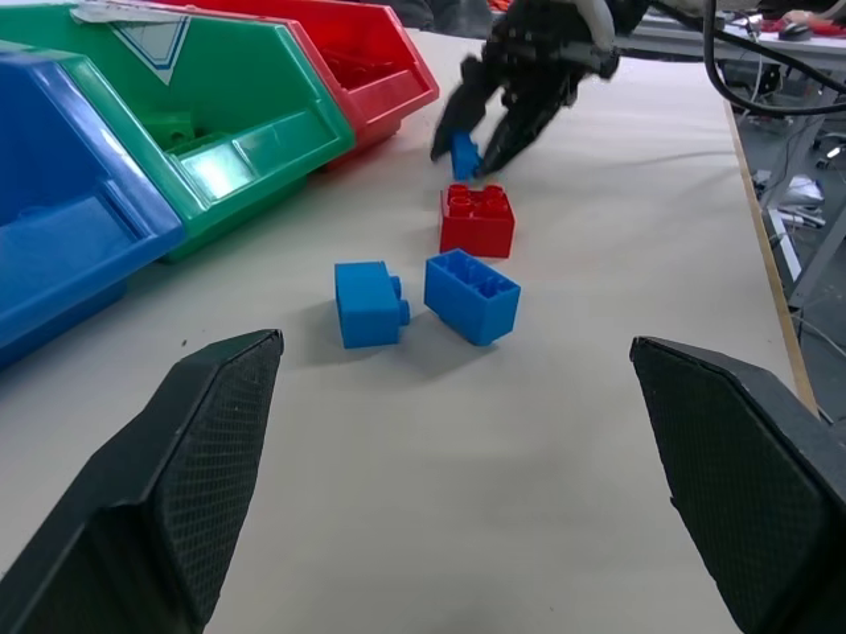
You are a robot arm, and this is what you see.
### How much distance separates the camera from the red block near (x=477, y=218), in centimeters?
22.9cm

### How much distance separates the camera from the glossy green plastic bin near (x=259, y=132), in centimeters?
23.1cm

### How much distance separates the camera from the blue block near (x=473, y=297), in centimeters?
17.6cm

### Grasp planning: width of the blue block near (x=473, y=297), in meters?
0.025m

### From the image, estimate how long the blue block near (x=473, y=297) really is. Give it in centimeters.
3.7cm

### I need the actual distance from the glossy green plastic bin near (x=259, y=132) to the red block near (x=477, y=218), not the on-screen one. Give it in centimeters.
10.4cm

